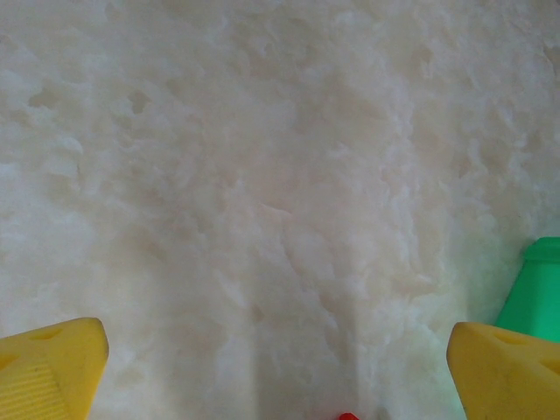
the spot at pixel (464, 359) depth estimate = 8.7 cm
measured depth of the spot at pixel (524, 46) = 33.1 cm
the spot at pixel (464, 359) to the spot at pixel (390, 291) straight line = 17.2 cm
